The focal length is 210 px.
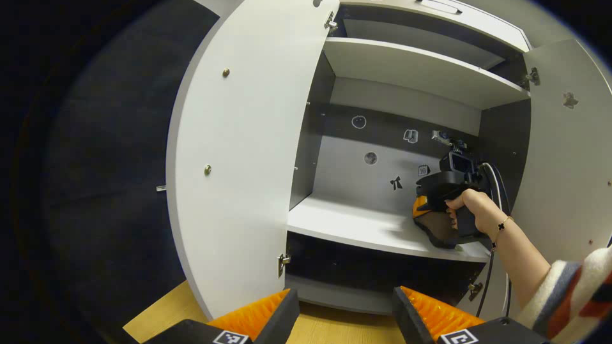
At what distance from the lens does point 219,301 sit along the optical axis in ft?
0.60

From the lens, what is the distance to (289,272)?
48.5 centimetres

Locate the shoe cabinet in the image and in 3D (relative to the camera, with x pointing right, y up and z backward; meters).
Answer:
[423, 72], at (0.270, 0.300, -0.394)

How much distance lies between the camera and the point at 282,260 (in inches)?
15.45

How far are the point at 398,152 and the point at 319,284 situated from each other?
0.48 metres

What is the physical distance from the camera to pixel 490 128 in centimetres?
40.3

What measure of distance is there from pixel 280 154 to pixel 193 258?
8.15 inches

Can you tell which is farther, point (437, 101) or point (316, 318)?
point (437, 101)

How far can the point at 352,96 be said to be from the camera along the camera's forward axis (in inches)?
23.42

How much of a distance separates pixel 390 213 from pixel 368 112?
354mm

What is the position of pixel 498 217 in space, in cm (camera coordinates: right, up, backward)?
(27.1, -6.5, -18.6)

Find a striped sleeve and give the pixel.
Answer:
(589, 290)

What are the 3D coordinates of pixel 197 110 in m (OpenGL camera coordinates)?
(-0.088, 0.057, -0.138)

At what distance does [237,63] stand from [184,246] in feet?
0.62

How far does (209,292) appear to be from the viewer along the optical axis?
16.9 cm

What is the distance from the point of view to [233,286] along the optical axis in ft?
0.71

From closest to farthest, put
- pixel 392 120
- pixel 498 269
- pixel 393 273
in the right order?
pixel 498 269
pixel 393 273
pixel 392 120

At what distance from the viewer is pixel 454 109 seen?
1.617ft

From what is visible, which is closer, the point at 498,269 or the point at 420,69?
the point at 498,269
